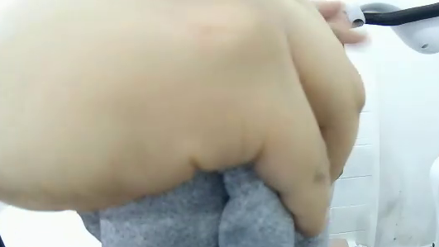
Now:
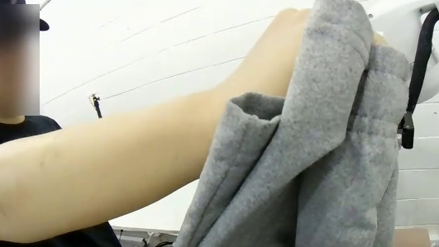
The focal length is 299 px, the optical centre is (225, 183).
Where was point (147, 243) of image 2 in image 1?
out of view
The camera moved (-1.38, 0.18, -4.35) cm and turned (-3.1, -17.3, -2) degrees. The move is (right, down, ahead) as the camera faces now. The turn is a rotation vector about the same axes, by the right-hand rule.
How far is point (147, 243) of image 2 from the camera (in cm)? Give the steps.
In image 1: out of view, so can't triangulate
Depth by eye ≈ 277.7 cm
